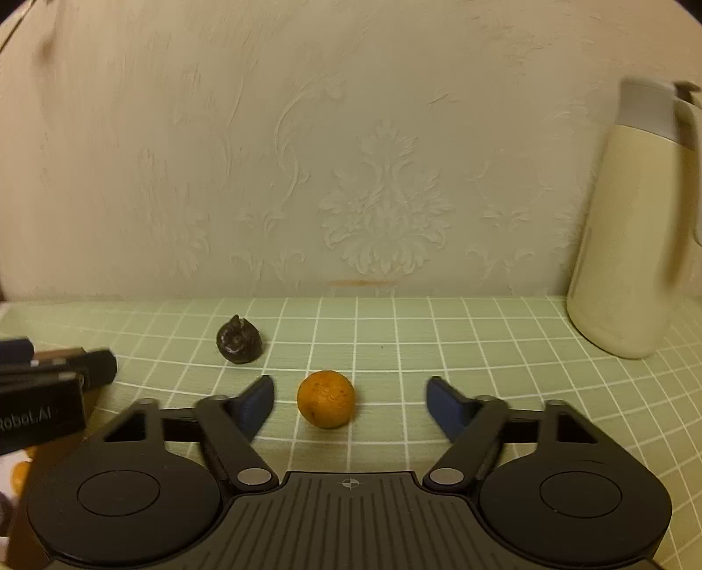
**Question:** Ignore everything else; how wide is the orange fruit at column 326, row 398?
**Answer:** For the orange fruit at column 326, row 398, the width is 40mm.

**Question:** Okay, the green grid mat at column 439, row 333 versus the orange fruit at column 326, row 398: which one's closer to the camera?
**Answer:** Of the two, the green grid mat at column 439, row 333 and the orange fruit at column 326, row 398, the one nearest the camera is the orange fruit.

